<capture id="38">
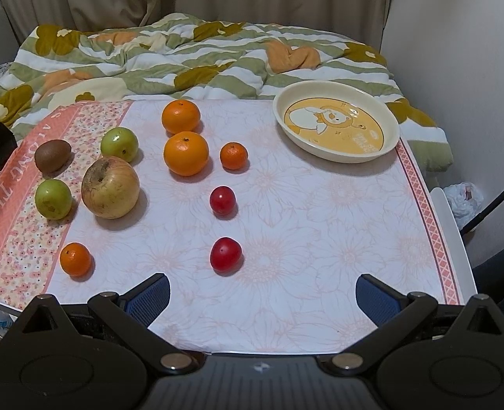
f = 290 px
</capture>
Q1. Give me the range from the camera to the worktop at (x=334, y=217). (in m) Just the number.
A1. 0.340

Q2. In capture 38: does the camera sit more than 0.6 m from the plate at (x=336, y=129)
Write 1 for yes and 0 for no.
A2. 0

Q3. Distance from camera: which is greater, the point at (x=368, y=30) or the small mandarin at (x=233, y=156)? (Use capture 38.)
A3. point at (x=368, y=30)

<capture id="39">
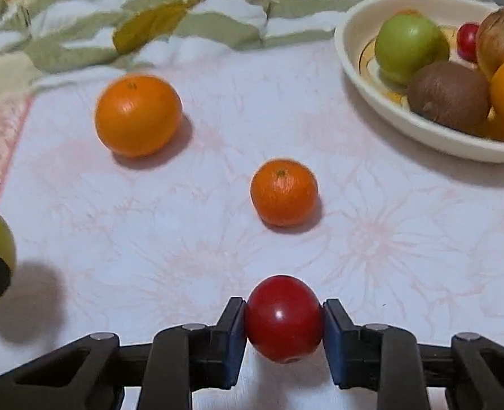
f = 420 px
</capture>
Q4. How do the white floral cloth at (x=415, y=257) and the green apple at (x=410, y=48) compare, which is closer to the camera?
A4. white floral cloth

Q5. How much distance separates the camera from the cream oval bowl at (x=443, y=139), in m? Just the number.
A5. 0.220

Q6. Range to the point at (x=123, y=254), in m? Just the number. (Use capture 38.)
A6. 0.300

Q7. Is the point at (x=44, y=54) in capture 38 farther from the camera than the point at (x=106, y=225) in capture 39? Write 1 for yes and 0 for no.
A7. 1

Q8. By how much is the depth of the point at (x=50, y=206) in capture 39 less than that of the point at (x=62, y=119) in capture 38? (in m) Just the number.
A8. 0.191

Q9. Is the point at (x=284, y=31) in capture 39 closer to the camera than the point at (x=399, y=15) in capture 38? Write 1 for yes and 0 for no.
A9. 1

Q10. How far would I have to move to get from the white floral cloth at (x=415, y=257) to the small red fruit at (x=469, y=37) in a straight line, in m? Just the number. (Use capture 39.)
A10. 0.202

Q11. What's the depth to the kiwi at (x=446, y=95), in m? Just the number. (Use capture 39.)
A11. 0.226

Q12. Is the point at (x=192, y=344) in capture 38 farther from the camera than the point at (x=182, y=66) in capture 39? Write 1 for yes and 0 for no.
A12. 0

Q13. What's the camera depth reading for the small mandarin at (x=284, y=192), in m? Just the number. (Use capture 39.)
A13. 0.215

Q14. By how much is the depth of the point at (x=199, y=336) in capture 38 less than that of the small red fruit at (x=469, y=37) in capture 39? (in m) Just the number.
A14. 0.040

